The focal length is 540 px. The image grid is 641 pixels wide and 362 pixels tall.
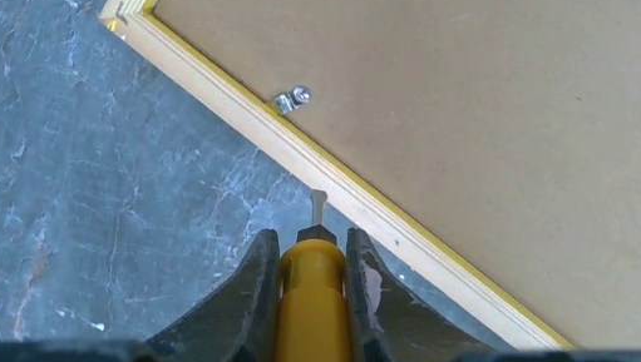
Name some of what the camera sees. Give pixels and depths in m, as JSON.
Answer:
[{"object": "metal clip", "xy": [292, 100], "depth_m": 0.243}, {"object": "brown panel", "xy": [585, 59], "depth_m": 0.214}]

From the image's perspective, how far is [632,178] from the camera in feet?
0.733

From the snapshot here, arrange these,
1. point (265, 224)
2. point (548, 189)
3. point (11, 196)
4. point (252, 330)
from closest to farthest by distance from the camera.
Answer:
1. point (252, 330)
2. point (548, 189)
3. point (265, 224)
4. point (11, 196)

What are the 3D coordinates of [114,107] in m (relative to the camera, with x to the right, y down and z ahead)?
(-0.103, -0.037, 0.271)

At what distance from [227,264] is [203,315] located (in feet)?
0.672

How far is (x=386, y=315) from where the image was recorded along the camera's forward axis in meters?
0.088

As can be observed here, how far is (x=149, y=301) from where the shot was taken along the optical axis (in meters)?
0.303

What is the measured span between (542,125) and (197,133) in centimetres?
15.9

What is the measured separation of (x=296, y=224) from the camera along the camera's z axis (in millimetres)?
271

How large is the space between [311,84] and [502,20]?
83 millimetres

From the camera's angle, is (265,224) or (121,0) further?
(265,224)

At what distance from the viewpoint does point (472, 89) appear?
0.226m

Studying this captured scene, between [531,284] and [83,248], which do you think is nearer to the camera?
[531,284]

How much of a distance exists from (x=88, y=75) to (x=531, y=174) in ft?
0.705

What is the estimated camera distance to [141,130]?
0.894ft

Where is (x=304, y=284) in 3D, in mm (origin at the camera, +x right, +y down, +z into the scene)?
(-3, 19, 102)

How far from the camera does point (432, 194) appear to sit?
24.4 cm

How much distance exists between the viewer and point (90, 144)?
28.0 centimetres
